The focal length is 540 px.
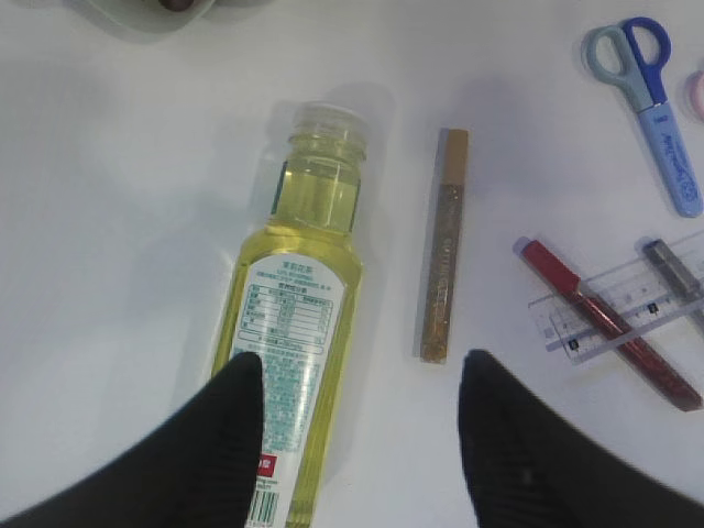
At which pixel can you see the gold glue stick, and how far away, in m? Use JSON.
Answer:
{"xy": [444, 259], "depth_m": 0.297}

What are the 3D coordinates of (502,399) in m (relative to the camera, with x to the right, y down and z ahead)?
(0.026, 0.027, 0.095)

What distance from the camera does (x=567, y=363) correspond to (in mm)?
308

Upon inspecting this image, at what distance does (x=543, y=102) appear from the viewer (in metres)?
0.320

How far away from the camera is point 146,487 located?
0.229 feet

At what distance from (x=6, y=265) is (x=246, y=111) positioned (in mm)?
152

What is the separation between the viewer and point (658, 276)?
0.312 meters

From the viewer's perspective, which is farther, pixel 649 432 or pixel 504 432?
pixel 649 432

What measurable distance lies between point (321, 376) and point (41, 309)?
0.161 meters

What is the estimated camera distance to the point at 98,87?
0.300 m

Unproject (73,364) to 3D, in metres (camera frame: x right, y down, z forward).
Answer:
(-0.147, 0.062, 0.287)

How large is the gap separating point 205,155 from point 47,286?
0.108 meters

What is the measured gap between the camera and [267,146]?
1.001 ft

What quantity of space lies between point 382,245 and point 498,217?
0.070 m

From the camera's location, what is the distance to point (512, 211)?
0.313m

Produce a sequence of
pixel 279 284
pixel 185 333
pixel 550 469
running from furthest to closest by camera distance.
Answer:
pixel 185 333 > pixel 279 284 > pixel 550 469

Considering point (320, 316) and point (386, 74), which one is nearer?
point (320, 316)

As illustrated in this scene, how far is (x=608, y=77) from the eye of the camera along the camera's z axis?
0.320m
